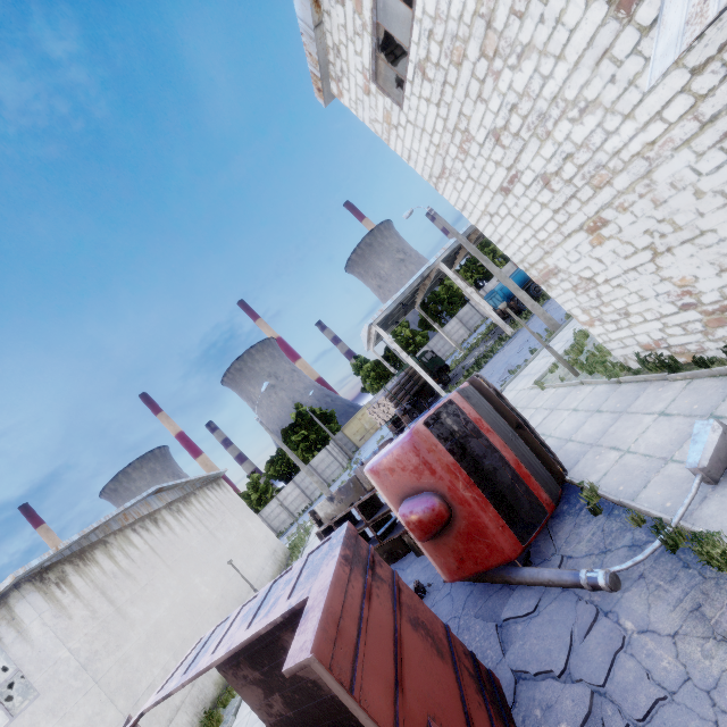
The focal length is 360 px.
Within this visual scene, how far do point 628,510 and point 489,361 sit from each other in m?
21.1

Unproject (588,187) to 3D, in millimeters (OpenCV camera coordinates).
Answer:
(3945, -3070, 6359)

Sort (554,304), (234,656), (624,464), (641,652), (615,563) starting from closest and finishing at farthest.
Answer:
(641,652), (615,563), (624,464), (234,656), (554,304)

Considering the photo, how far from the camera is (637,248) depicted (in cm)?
652

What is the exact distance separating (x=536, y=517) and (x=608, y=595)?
73.3 inches

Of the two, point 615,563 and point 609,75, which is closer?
point 609,75

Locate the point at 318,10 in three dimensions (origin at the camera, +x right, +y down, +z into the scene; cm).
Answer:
(-99, -776, 800)

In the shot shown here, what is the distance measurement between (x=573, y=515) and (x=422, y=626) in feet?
12.6

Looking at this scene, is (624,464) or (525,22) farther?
(624,464)

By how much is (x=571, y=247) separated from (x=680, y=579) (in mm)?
6091

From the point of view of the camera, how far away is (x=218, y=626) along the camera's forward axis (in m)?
7.27

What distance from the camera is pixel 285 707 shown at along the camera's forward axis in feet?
23.5

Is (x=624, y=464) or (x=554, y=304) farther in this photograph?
(x=554, y=304)

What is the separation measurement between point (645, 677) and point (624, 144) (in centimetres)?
682

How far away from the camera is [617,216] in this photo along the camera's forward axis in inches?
250

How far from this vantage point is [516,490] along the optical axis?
693cm

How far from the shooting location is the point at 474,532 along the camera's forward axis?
642 cm

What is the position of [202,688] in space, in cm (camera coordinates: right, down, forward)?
(-603, 1221, 1364)

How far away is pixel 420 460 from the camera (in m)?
6.72

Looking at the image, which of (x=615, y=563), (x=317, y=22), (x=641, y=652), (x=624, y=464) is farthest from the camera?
(x=317, y=22)

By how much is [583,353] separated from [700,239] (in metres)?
7.81

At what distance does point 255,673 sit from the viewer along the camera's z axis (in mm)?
7242

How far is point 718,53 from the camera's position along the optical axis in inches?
156
